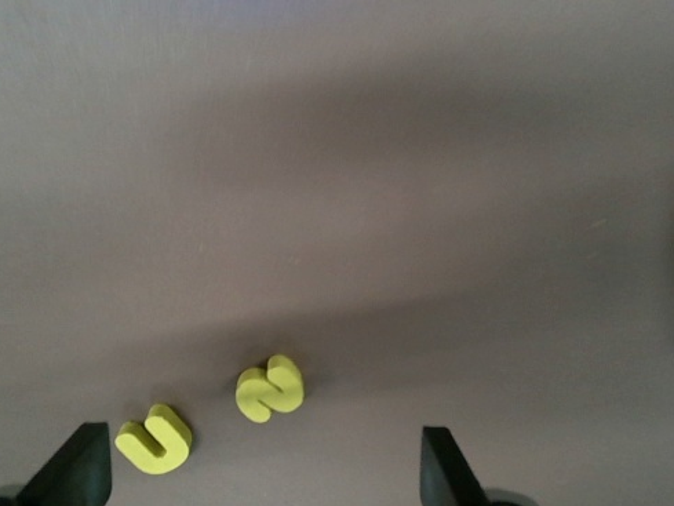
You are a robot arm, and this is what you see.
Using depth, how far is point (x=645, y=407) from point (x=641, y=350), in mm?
27 mm
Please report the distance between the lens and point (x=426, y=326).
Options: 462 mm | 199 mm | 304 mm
199 mm
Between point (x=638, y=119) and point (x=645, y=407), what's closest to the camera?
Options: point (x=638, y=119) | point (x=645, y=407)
point (x=638, y=119)
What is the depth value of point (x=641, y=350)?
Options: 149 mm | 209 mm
209 mm
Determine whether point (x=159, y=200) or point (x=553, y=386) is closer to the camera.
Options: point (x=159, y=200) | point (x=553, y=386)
point (x=159, y=200)
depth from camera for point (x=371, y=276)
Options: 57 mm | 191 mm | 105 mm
191 mm
